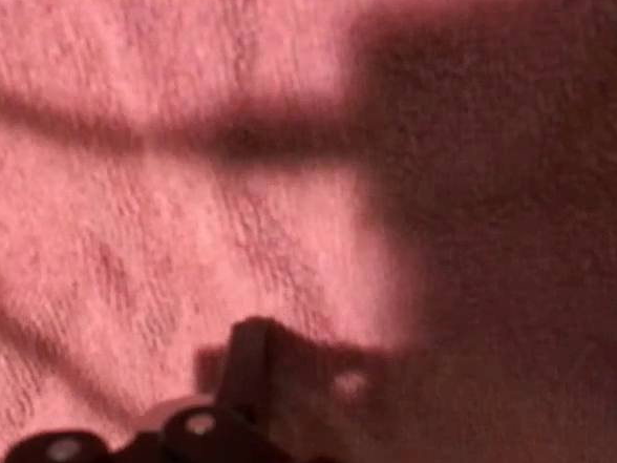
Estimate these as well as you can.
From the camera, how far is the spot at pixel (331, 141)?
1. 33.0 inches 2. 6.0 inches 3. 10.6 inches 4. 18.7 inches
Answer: 2
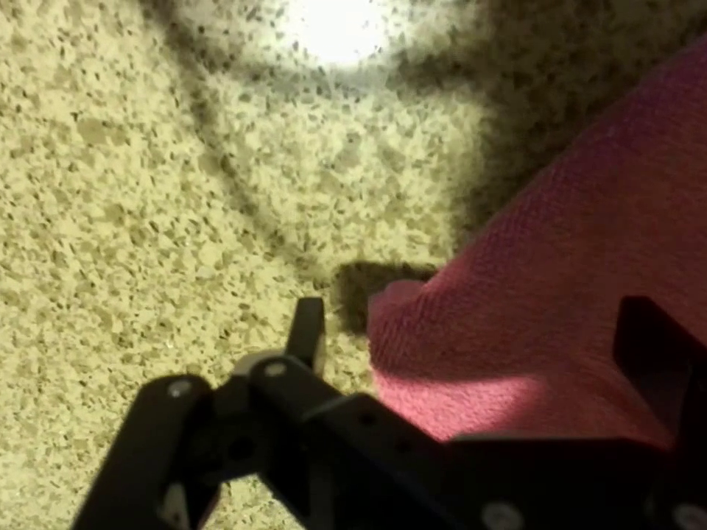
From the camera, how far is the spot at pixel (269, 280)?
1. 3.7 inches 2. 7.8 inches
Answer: 2
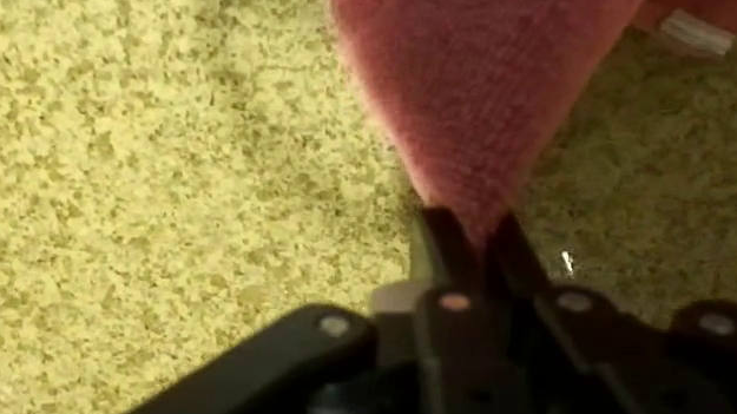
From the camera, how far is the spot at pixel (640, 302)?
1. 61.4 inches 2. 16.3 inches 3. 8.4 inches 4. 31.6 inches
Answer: 2
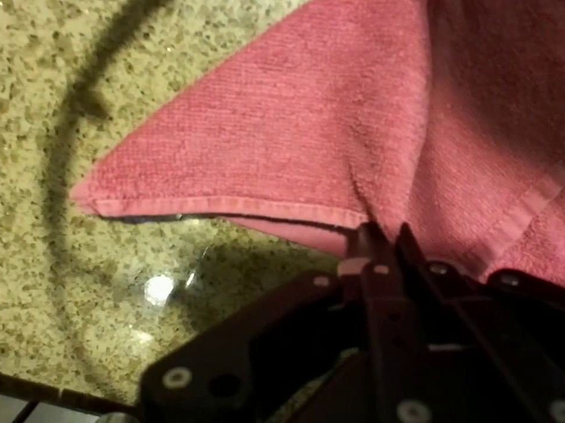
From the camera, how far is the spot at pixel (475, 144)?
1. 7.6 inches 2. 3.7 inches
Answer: 1
